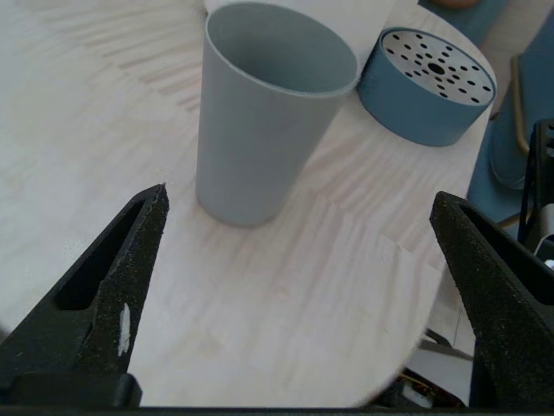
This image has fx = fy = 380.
Prompt: As seen in the photo, which lies farther from the camera: the spot at pixel (529, 340) or the spot at pixel (542, 221)? Reply in plain English.
Response: Ranking the spot at pixel (529, 340) and the spot at pixel (542, 221) by depth, the farther comes out as the spot at pixel (542, 221).

Prompt: What depth would a depth sensor at the camera report for the spot at pixel (297, 21)? Reply in plain English.
Response: The picture puts the spot at pixel (297, 21) at a depth of 0.217m.

Prompt: Give me the range from the camera to the spot at pixel (214, 100). Reply in plain English.
Response: The estimated depth of the spot at pixel (214, 100) from the camera is 0.191m.

Prompt: Between the spot at pixel (78, 110) and the spot at pixel (542, 221), what's the distance? Reply in plain English.
Response: In the real scene, the spot at pixel (78, 110) and the spot at pixel (542, 221) are separated by 0.484m, point to point.

Prompt: Where along the depth axis is the spot at pixel (403, 242), counting from the camera? Reply in plain English.
Response: The estimated depth of the spot at pixel (403, 242) from the camera is 0.293m.

